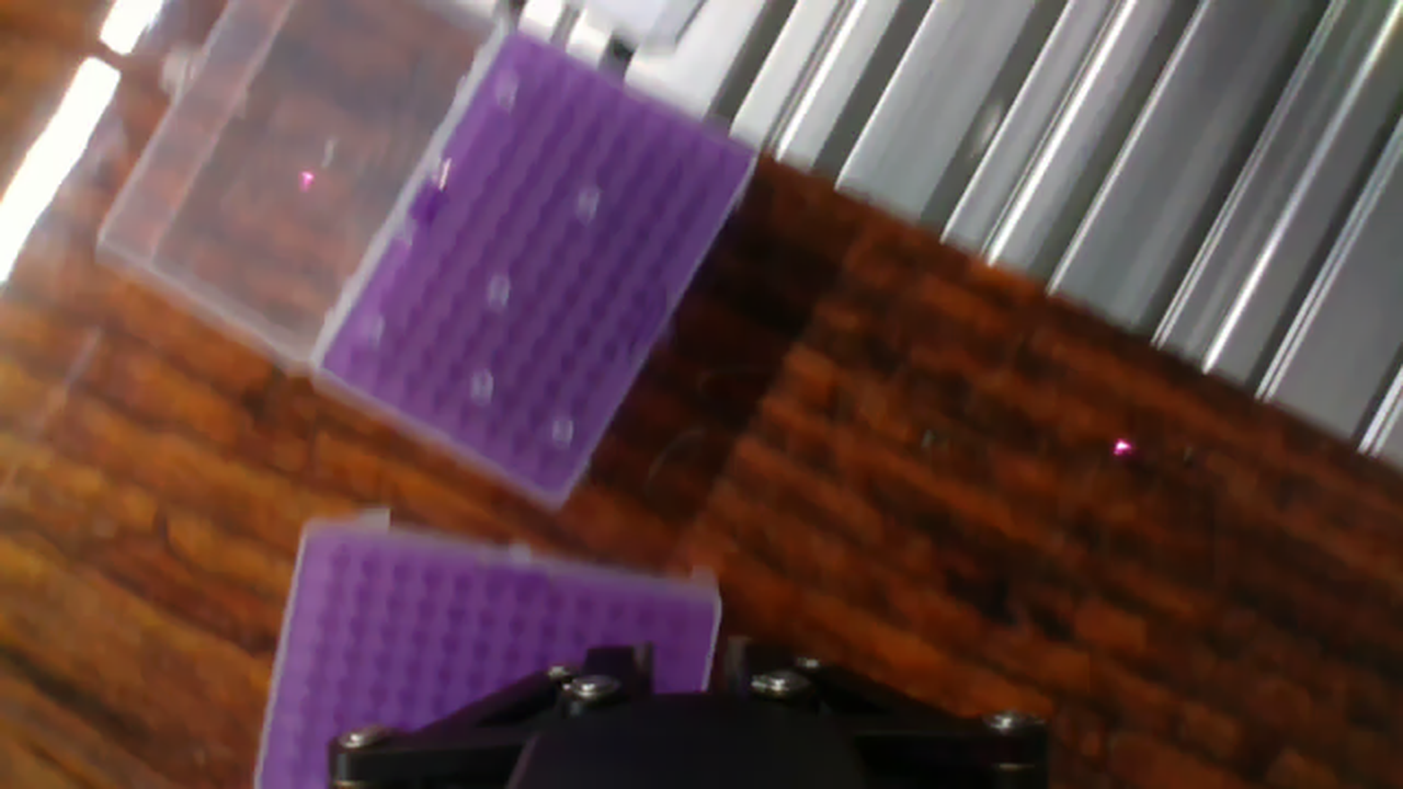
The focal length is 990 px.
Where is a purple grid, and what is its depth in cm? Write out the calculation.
Position in the image: (577, 211)
Opposite edges: (439, 439), (633, 96)
Span in pixels = √((633 − 439)² + (439 − 96)²) = 394 px
Physical span ≈ 11.4 cm
Distance from the camera = focal length × physical span ÷ span in pixels = 990 × 11.4 ÷ 394 = 28.6 cm
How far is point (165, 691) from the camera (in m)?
0.33
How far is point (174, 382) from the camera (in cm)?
33.1
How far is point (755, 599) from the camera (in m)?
0.33
